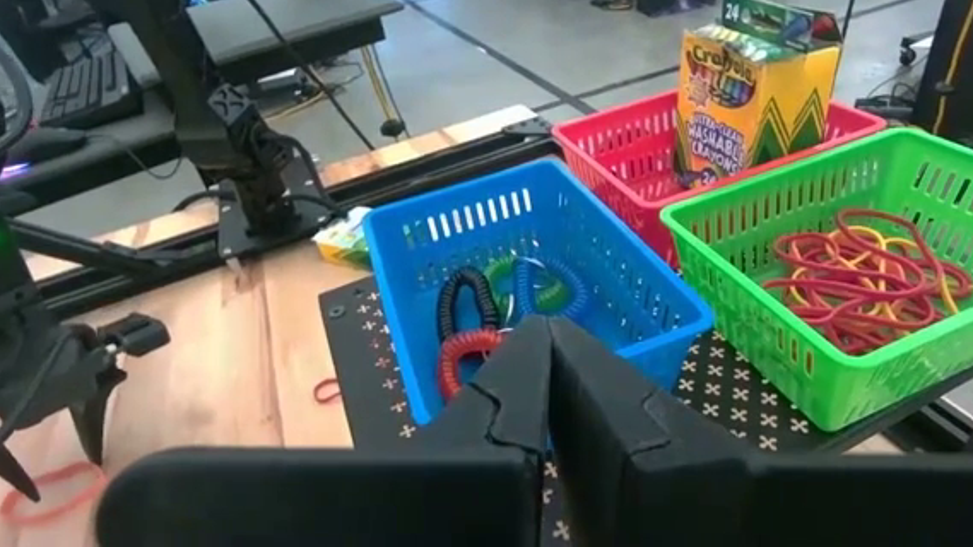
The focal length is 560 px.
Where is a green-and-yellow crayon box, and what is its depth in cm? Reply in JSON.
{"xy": [763, 57], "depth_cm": 26.9}
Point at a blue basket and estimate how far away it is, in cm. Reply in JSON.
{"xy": [524, 212], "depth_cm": 32.1}
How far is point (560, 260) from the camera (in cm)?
32.0
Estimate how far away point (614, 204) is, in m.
0.297
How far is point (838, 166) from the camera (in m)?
0.281
